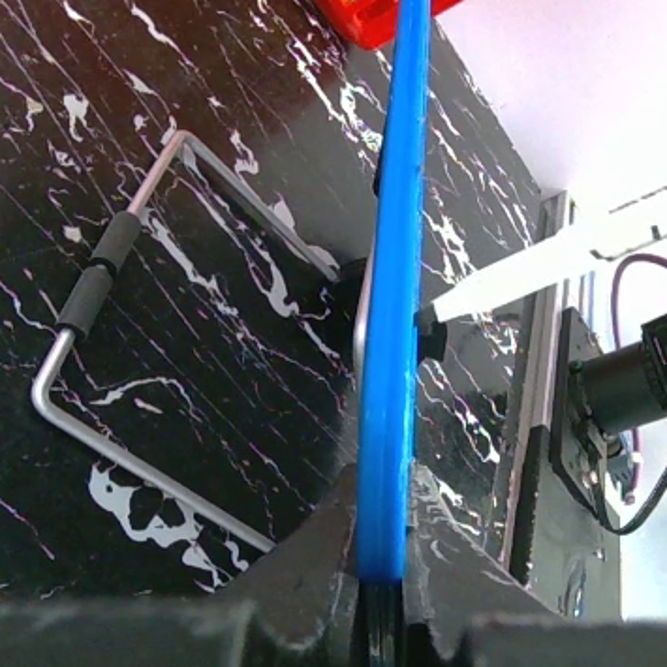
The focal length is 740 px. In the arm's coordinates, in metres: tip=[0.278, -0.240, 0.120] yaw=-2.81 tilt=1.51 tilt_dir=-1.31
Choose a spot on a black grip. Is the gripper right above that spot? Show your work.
Black grip: at (93, 288)
Going straight down, the gripper lands at: (77, 599)
Gap right in the image ~ -0.025 m (measured parallel to the ground, though from here the point appears right of the landing spot)
Gap up in the image ~ 0.100 m
Image right, in the arm's axes = (cos(yaw), sin(yaw)) = (cos(-2.81), sin(-2.81)) = (-0.946, -0.326)
Image up, in the arm's axes = (-sin(yaw), cos(yaw)) = (0.326, -0.946)
Move = gap right * image right + gap up * image up = -0.025 * (-0.946, -0.326) + 0.100 * (0.326, -0.946) = (0.056, -0.086) m
Goal = tip + move = (0.278, -0.240) + (0.056, -0.086) = (0.334, -0.326) m
Length of the move = sqrt(0.056**2 + (-0.086)**2) = 0.103 m
Lined up (within 0.02 m)? 0.103 >= 0.02, so no
